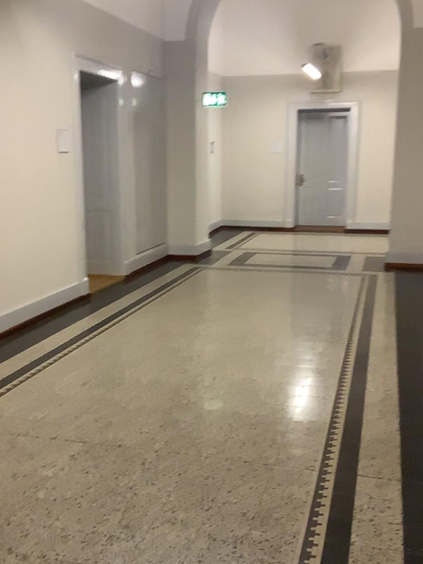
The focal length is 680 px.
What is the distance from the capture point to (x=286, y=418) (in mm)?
3902

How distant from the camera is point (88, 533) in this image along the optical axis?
8.94 feet

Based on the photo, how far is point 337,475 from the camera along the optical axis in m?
3.23

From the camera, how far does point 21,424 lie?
12.4ft

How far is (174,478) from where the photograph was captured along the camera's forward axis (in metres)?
3.18

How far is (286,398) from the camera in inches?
165

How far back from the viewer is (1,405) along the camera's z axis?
405cm

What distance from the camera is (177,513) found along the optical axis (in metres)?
2.87
